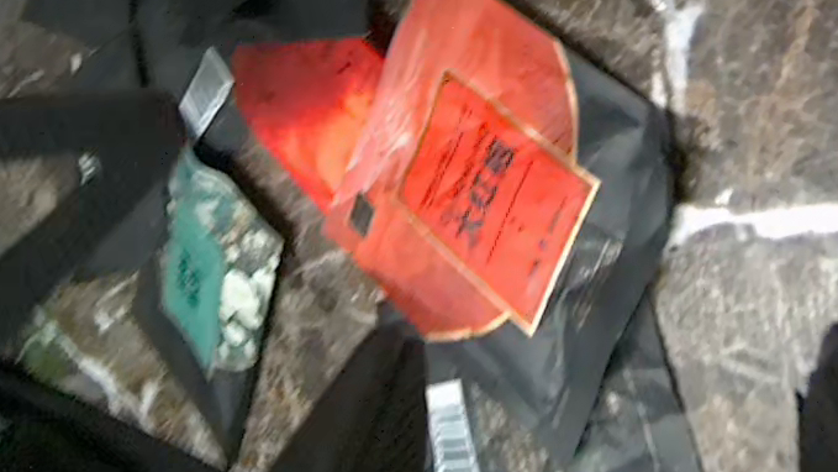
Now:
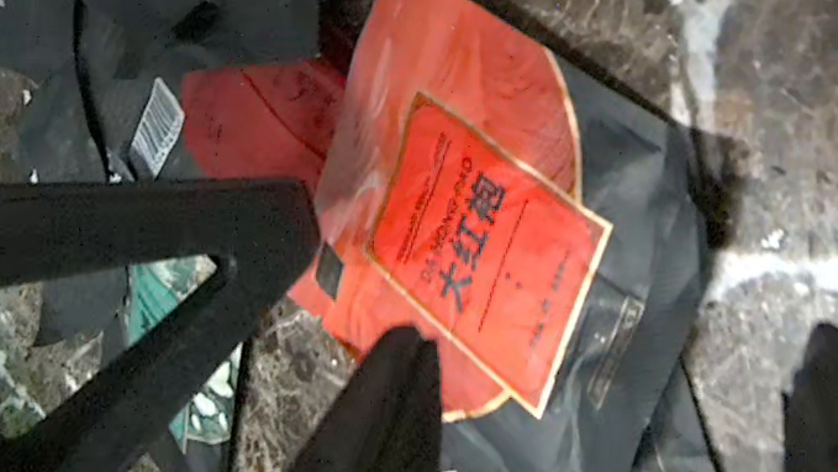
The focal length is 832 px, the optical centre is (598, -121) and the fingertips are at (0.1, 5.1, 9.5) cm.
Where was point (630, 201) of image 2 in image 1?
[615, 164]
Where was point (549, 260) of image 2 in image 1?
[547, 208]
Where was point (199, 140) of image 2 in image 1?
[250, 103]
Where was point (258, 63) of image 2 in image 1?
[309, 40]
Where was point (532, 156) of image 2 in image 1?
[538, 125]
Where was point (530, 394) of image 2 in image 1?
[525, 315]
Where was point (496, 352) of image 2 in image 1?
[500, 280]
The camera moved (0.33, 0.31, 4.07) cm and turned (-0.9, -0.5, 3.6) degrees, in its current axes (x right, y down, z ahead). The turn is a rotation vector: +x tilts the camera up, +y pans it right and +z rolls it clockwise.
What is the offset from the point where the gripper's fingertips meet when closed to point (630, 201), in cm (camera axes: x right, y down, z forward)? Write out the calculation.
In image 1: (615, 164)
Lens distortion: small
Without the rotation = (615, 164) rotated by (0.9, 0.5, -3.6) degrees = (640, 148)
Disparity in y = 148 - 201 = -53 px
Pixels from centre = 148 - (-121) = 269 px
Depth = (focal length * move down - pixels from centre * move ahead) / disparity = (832 * 0.31 - 269 * 4.07) / (-53) = (257.92 - 1094.83) / (-53) = -836.91 / (-53) = 15.8 cm
Right of the camera ≈ 0.6 cm
Down from the camera ≈ 5.6 cm
Offset = (right, down, depth) - fingertips = (0.6, 5.6, 15.8) - (0.1, 5.1, 9.5) = (0.5, 0.5, 6.3) cm
Between the fingers? no
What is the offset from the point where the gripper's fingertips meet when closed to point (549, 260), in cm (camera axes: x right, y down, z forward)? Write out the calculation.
In image 1: (547, 208)
Lens distortion: small
Without the rotation = (547, 208) rotated by (0.9, 0.5, -3.6) degrees = (575, 195)
Disparity in y = 195 - 260 = -65 px
Pixels from centre = 195 - (-121) = 316 px
Depth = (focal length * move down - pixels from centre * move ahead) / disparity = (832 * 0.31 - 316 * 4.07) / (-65) = (257.92 - 1286.12) / (-65) = -1028.2 / (-65) = 15.8 cm
Right of the camera ≈ -0.9 cm
Down from the camera ≈ 6.7 cm
Offset = (right, down, depth) - fingertips = (-0.9, 6.7, 15.8) - (0.1, 5.1, 9.5) = (-1.0, 1.6, 6.3) cm
Between the fingers? no
